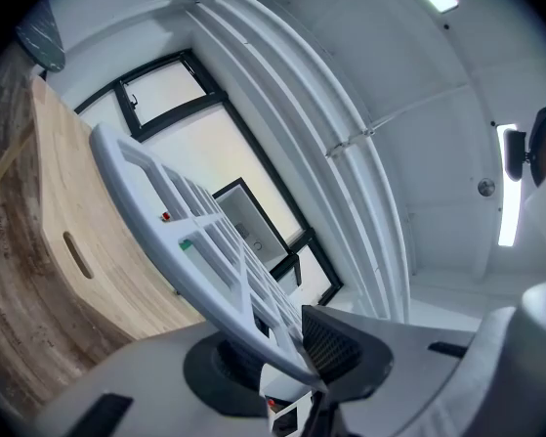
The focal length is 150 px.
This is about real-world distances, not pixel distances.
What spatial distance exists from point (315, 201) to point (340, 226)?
39.0 cm

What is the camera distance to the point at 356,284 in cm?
145.6

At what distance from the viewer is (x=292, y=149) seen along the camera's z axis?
1189 millimetres

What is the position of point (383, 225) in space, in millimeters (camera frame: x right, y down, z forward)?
(937, 44, 1064)

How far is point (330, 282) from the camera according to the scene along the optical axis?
169.0cm

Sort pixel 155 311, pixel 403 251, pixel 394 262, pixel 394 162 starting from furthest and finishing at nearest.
pixel 394 162, pixel 394 262, pixel 403 251, pixel 155 311

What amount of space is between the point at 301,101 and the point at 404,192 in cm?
196.0

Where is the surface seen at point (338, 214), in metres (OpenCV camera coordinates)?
(0.640, -0.045, 1.364)

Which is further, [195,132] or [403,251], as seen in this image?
[195,132]

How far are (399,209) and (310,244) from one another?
151.9 cm

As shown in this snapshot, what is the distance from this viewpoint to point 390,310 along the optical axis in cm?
146.8

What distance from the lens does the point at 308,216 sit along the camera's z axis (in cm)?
148.2

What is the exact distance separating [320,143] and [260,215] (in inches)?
34.79

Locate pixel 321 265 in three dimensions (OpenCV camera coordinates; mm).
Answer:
(574, 550, 1615)

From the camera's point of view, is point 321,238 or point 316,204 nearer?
point 316,204

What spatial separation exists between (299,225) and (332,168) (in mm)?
676

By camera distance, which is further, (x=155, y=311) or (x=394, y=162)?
(x=394, y=162)

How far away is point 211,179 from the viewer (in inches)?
49.00

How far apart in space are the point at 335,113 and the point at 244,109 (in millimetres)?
799

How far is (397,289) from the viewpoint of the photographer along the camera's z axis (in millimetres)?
1251

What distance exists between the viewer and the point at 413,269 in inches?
77.86

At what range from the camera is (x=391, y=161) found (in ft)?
5.49

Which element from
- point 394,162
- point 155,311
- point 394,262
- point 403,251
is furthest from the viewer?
point 394,162
